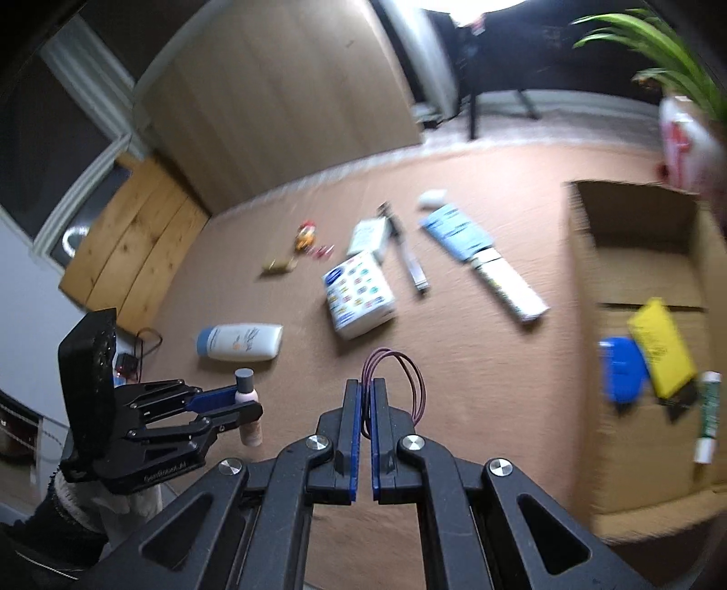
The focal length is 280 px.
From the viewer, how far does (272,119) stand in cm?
40.5

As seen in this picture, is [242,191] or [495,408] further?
[242,191]

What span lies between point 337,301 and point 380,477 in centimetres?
20.1

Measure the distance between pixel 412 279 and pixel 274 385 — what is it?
180 mm

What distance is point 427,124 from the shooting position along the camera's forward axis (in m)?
0.414

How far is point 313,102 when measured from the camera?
37.0 centimetres

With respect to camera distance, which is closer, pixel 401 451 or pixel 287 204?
pixel 401 451

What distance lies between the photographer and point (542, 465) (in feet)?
0.476

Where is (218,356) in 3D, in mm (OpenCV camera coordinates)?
(-183, 53, 314)

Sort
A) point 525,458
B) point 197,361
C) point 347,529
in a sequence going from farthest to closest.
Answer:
point 197,361
point 347,529
point 525,458

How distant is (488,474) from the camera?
0.063 meters

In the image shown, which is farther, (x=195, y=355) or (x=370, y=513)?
(x=195, y=355)

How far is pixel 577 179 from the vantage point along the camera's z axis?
23.7 centimetres

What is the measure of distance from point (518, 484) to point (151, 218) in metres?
0.800

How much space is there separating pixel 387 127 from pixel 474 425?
0.441 m

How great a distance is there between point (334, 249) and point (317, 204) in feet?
0.406

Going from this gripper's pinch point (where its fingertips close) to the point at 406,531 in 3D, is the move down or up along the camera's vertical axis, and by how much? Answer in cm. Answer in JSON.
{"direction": "down", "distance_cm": 12.4}

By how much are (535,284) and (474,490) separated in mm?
204

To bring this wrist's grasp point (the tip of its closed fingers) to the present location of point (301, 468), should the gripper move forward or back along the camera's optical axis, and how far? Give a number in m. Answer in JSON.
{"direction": "back", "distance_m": 0.061}

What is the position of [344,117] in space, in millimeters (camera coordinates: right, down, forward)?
(-35, -331, 386)

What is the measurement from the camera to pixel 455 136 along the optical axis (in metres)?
0.375

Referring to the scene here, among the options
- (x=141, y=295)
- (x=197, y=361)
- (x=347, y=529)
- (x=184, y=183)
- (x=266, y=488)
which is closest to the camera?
(x=266, y=488)

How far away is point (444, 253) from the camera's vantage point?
0.883 feet

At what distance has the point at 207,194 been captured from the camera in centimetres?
58.5

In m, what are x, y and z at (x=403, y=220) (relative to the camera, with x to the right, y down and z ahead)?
(0.046, -0.111, 0.316)

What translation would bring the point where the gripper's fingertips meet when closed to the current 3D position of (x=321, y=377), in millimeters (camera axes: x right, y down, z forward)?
(-42, 24, 131)

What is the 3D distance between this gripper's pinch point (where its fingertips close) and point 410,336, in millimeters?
120
